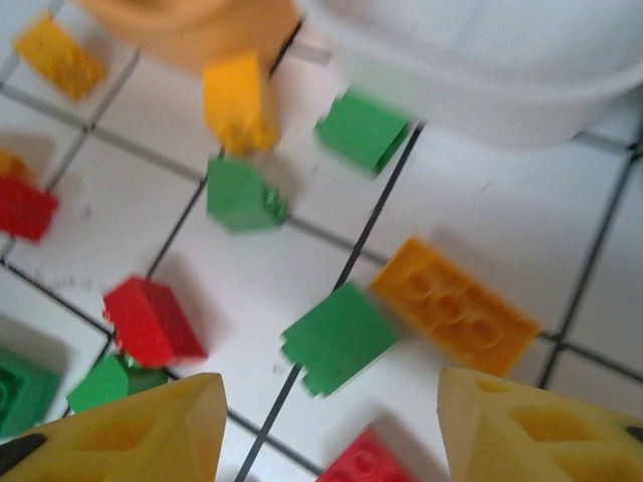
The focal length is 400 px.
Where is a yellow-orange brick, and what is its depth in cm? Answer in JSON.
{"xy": [449, 306], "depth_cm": 16.6}
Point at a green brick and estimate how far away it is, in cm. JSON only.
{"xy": [343, 333], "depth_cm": 16.2}
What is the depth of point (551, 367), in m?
0.171
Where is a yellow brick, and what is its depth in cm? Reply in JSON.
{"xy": [45, 47], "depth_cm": 24.6}
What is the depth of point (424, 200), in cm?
20.3
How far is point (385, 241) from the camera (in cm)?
20.1
